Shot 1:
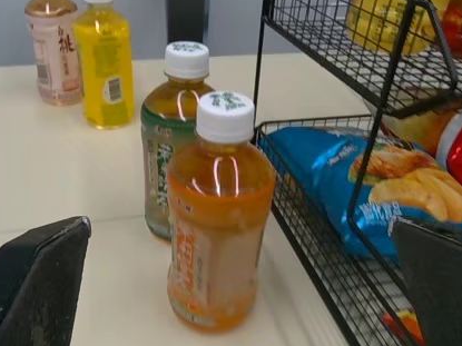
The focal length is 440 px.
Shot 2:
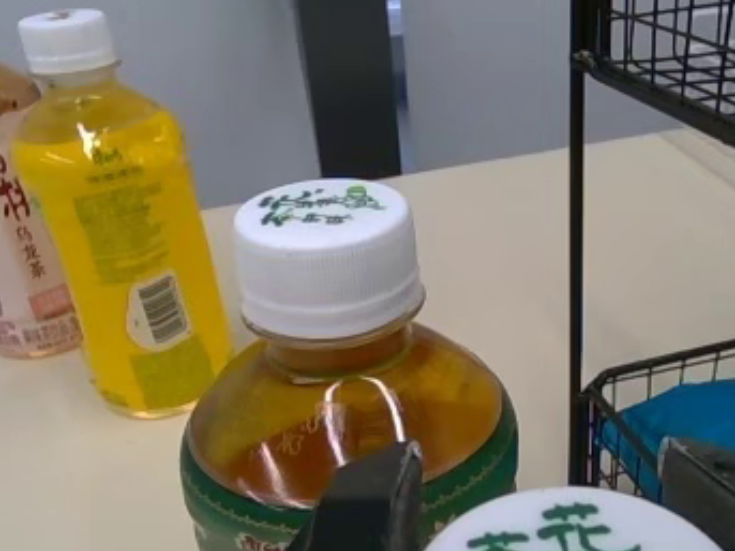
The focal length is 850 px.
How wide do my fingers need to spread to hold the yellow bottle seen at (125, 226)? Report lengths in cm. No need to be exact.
Around 5 cm.
